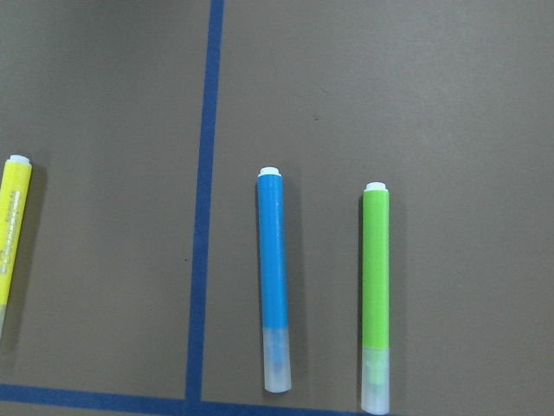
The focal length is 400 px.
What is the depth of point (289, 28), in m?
0.285
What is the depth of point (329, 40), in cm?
28.1
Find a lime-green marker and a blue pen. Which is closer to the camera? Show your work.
Lime-green marker: pixel (376, 400), depth: about 22.8 cm
Blue pen: pixel (270, 181), depth: about 25.2 cm
Compare the depths: 22.8 < 25.2
Answer: lime-green marker
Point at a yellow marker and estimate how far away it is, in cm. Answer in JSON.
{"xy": [16, 177], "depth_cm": 26.8}
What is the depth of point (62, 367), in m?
0.255
